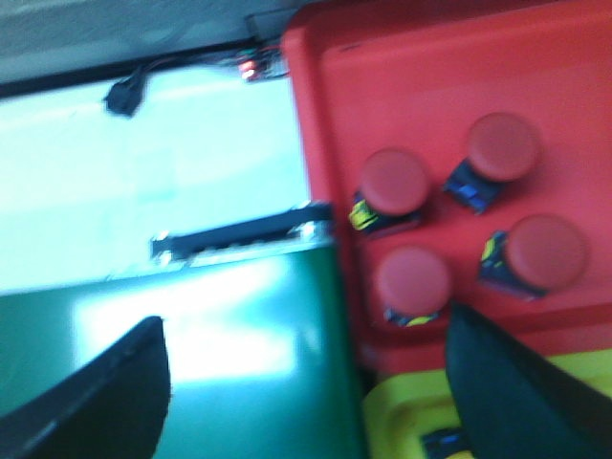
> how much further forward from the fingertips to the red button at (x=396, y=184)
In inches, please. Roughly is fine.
6 in
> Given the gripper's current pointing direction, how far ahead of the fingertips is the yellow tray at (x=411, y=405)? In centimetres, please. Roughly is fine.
12 cm
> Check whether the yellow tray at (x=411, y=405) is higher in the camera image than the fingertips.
No
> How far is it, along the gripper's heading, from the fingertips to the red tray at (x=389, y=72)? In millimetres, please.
269 mm
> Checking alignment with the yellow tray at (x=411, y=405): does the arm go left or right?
Right
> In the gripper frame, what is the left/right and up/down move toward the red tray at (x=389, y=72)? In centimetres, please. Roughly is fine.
Right: 6 cm, up: 5 cm
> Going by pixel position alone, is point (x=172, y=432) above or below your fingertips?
Below
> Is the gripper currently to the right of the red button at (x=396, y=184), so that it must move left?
No
